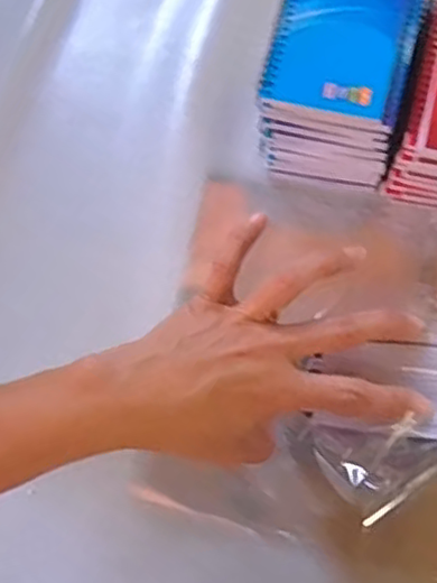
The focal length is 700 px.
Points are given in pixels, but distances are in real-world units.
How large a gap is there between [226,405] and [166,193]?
0.279m

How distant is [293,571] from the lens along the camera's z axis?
48.8cm

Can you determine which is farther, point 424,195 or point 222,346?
point 424,195

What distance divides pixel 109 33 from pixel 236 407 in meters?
0.368

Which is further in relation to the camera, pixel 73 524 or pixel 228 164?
pixel 228 164

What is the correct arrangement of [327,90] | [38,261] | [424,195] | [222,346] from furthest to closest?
[38,261] > [424,195] > [327,90] > [222,346]

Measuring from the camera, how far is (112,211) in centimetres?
57.7

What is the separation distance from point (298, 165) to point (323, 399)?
0.233 m

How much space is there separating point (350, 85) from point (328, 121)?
0.088 feet

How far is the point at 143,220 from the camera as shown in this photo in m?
0.578

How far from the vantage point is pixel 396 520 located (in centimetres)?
48.3

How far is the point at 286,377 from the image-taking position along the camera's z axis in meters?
0.348

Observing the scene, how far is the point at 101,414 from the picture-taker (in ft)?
1.068

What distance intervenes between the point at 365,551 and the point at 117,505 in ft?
0.568

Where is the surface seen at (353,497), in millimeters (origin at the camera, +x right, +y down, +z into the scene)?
(67, 102, 350)

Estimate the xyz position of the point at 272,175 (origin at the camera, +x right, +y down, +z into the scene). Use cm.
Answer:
(4.3, -9.2, 54.4)

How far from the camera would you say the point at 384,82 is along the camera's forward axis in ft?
1.482

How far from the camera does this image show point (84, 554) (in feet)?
1.580

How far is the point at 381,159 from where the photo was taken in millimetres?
483

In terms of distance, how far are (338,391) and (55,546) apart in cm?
24.8

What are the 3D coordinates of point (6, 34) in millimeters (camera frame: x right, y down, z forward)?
(-181, -220, 586)

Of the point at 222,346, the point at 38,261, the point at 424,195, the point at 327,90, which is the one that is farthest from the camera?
the point at 38,261

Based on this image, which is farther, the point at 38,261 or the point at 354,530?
the point at 38,261
